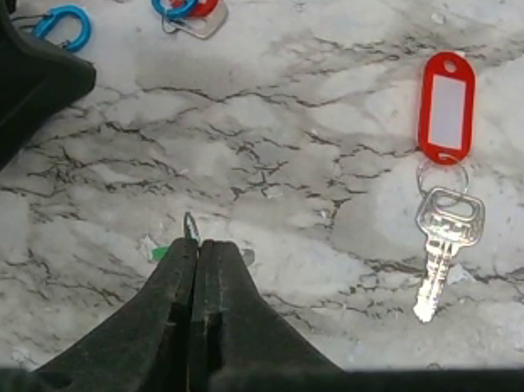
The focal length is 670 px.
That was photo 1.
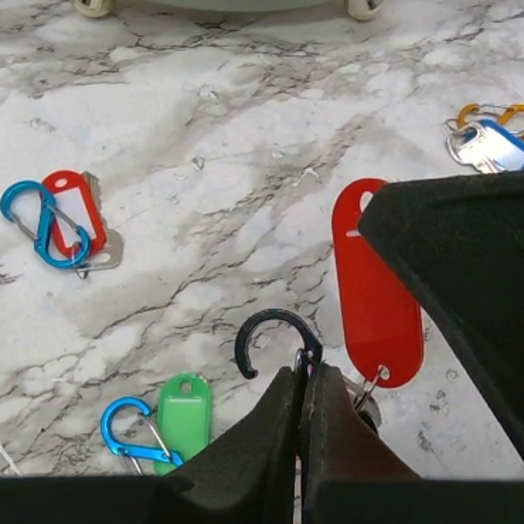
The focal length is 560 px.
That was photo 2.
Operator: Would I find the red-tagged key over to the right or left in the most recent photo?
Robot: left
